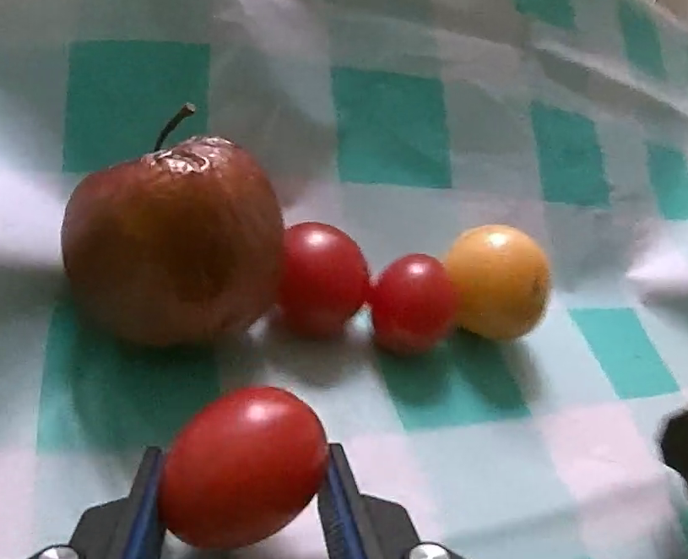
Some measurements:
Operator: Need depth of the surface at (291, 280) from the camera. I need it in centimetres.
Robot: 16.9 centimetres
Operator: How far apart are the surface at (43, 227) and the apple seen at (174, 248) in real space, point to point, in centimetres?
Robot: 6.0 centimetres
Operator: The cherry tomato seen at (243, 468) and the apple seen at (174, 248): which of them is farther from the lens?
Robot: the apple
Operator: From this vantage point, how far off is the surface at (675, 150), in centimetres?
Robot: 32.2 centimetres
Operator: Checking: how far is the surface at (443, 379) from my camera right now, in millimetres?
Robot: 182 millimetres
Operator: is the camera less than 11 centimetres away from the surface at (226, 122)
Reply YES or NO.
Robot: NO
